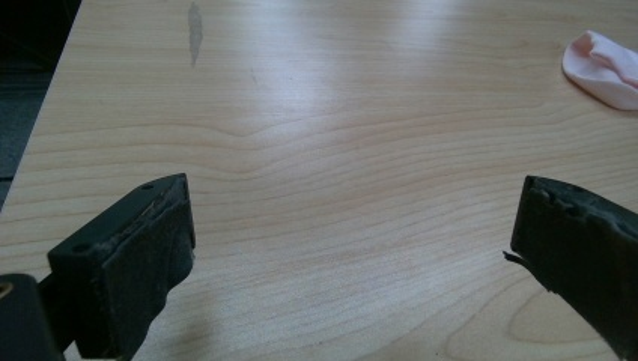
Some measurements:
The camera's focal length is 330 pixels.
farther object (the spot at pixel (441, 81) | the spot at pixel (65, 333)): The spot at pixel (441, 81)
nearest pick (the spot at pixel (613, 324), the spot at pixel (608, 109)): The spot at pixel (613, 324)
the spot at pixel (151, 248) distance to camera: 7 centimeters
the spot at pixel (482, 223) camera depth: 15 centimeters
